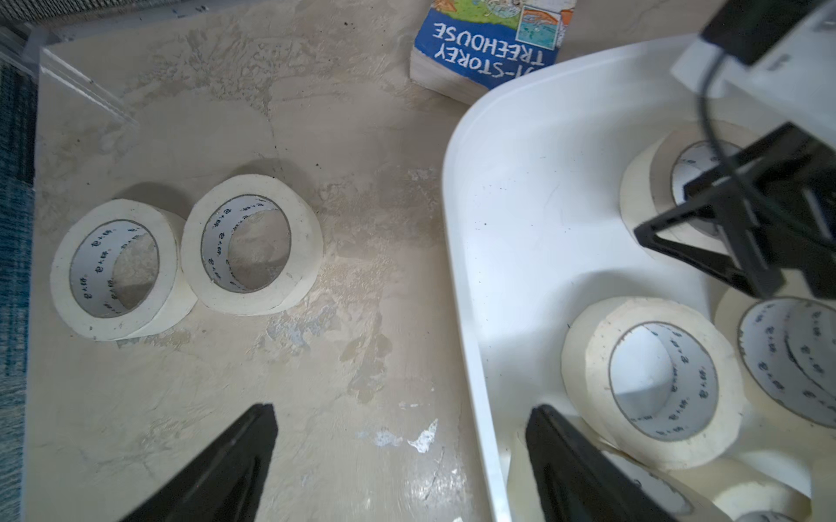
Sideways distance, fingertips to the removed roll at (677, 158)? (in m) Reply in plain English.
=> The TCP must translate sideways to align with the removed roll at (677, 158), by 0.225 m right.
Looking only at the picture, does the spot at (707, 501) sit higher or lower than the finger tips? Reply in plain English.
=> The spot at (707, 501) is lower in the picture.
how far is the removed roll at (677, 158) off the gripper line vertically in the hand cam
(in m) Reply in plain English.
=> Measured in the wrist cam image, the removed roll at (677, 158)'s vertical distance from the end effector's aim line is 0.045 m up.
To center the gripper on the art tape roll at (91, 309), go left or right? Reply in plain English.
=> Compared with the jaws, the art tape roll at (91, 309) is off to the left.
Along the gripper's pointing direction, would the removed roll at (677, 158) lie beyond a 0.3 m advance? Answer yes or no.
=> No.
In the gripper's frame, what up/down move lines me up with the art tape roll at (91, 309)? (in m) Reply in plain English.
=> The TCP, moving up or down in the gripper's frame to center on the art tape roll at (91, 309), needs to go 0.063 m down.
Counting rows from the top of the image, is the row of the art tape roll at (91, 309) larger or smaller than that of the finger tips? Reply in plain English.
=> The row number is smaller for the art tape roll at (91, 309).
